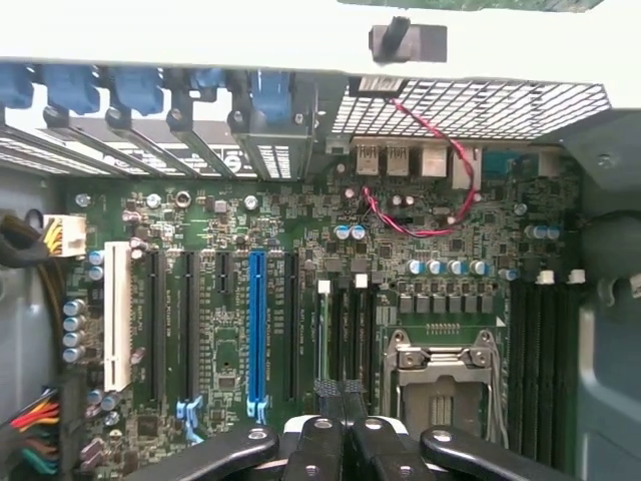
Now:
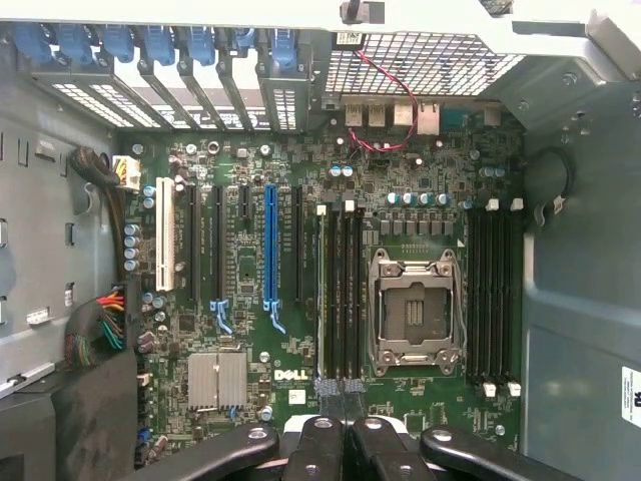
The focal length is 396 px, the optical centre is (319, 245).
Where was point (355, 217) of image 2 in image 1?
[367, 294]
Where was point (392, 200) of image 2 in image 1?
[415, 271]
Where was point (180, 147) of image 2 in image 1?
[140, 198]
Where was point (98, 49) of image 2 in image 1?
out of view
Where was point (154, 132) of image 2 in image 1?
[106, 179]
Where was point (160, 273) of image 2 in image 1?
[110, 367]
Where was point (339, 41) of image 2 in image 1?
[363, 87]
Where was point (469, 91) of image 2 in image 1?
[524, 135]
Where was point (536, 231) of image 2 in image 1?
[597, 308]
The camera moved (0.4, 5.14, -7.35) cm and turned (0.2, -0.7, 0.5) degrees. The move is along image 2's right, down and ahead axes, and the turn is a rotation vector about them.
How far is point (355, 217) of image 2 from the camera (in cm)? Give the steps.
In image 1: (367, 294)
Lens distortion: small
Without the rotation = (367, 294) rotated by (-0.2, 0.7, -0.5) degrees = (372, 295)
Parallax in y = 295 - 217 = 78 px
Pixels from centre = 295 - 245 = 50 px
Depth = (focal length * move down - pixels from centre * move ahead) / parallax = (396 * 5.14 - 50 * (-7.35)) / 78 = (2035.44 - (-367.5)) / 78 = 2402.94 / 78 = 30.8 cm
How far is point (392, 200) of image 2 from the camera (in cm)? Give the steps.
In image 1: (415, 271)
Lens distortion: small
Without the rotation = (415, 271) rotated by (-0.2, 0.7, -0.5) degrees = (420, 272)
Parallax in y = 272 - 200 = 72 px
Pixels from centre = 272 - 245 = 27 px
Depth = (focal length * move down - pixels from centre * move ahead) / parallax = (396 * 5.14 - 27 * (-7.35)) / 72 = (2035.44 - (-198.45)) / 72 = 2233.89 / 72 = 31.0 cm
